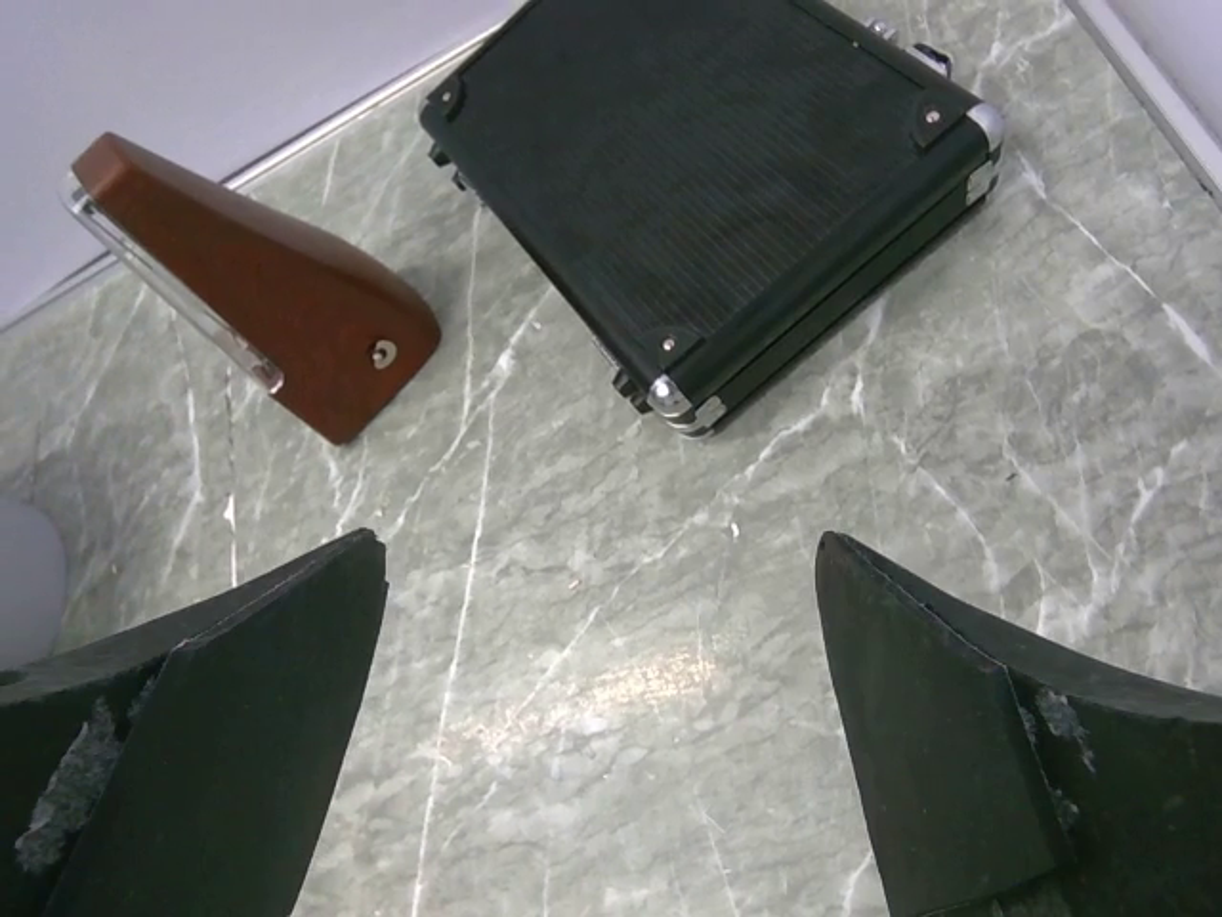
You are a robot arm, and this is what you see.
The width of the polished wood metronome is 8.1 cm.
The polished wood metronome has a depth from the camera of 40.6 cm.
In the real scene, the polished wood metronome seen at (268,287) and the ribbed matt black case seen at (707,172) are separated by 24.3 cm, point to point.
